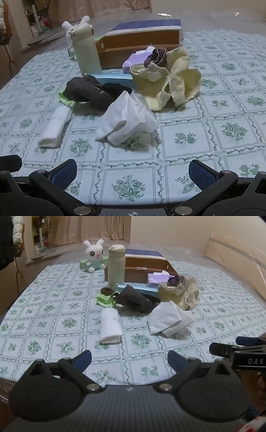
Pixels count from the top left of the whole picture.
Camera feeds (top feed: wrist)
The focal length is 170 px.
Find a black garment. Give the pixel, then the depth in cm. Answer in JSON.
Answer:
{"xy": [89, 94], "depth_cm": 36.8}

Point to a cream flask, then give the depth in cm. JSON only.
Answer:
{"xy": [86, 50], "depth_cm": 46.6}

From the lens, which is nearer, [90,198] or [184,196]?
[184,196]

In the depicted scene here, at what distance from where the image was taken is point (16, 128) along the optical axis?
403mm

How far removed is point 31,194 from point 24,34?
2168 mm

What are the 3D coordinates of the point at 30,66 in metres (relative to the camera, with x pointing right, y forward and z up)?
(-0.555, 0.798, 0.235)

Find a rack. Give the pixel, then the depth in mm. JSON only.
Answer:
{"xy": [9, 56], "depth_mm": 1433}

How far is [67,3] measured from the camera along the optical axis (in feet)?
6.42

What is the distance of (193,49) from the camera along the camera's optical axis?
1.979 feet

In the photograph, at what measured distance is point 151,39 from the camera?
686 millimetres

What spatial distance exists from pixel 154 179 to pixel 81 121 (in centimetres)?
22.2

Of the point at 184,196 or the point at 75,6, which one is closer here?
the point at 184,196

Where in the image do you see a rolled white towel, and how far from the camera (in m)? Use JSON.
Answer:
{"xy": [55, 127], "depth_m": 0.345}

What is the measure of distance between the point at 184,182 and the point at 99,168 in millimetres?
145

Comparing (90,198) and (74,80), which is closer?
(90,198)

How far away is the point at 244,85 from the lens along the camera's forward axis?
0.39 m

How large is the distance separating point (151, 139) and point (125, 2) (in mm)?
2226

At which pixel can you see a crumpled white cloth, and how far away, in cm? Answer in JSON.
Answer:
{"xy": [128, 119], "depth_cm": 28.1}

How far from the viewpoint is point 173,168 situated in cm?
25.8

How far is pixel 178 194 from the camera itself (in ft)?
0.72

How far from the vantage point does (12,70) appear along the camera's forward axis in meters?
1.53

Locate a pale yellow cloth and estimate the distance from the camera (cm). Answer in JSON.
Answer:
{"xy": [170, 82], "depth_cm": 34.8}

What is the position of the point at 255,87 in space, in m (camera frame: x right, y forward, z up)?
(0.329, 0.378, 0.061)
